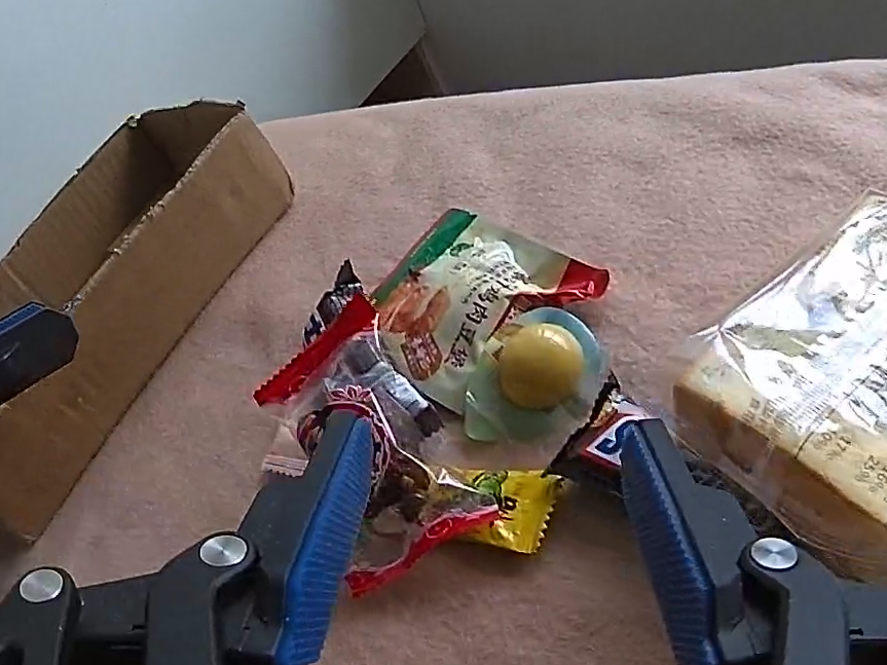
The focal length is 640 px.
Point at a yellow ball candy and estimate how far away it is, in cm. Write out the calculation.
Pixel: (540, 364)
Edges: (497, 365), (584, 365)
Size in the image = 584 - 497 = 87 px
Actual size: about 2.8 cm
Distance = focal length * actual size / size in the image = 640 * 2.8 / 87 = 20.6 cm
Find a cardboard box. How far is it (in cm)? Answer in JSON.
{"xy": [180, 192], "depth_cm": 28.2}
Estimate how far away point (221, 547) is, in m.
0.076
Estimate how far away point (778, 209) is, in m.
0.227
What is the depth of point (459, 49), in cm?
84.2
